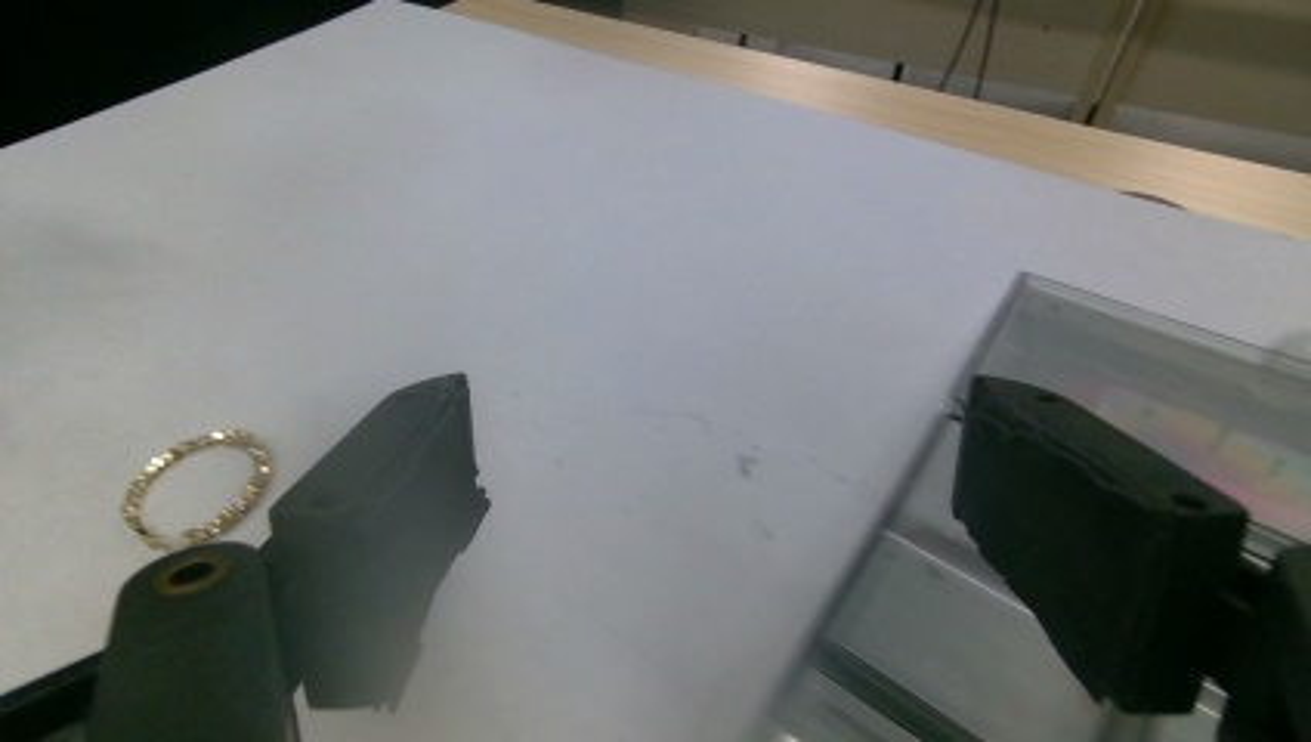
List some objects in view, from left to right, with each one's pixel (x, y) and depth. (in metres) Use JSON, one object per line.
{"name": "gold ring bracelet", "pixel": [134, 493], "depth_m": 0.216}
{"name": "clear plastic case", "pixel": [922, 638], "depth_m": 0.171}

